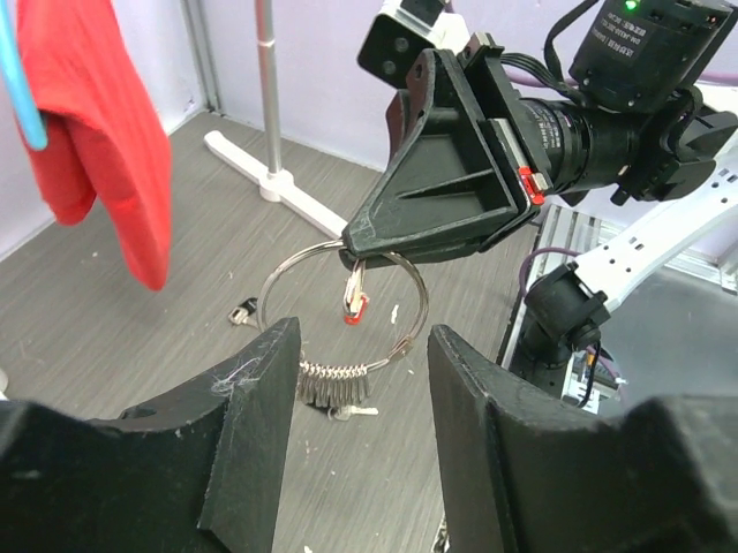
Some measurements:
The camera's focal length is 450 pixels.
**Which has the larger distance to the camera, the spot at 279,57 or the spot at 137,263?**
The spot at 279,57.

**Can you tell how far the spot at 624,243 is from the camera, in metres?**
0.486m.

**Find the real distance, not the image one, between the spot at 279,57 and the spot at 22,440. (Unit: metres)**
0.909m.

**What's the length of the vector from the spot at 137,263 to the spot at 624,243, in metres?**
0.513m.

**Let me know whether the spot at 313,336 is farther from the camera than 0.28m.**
Yes.

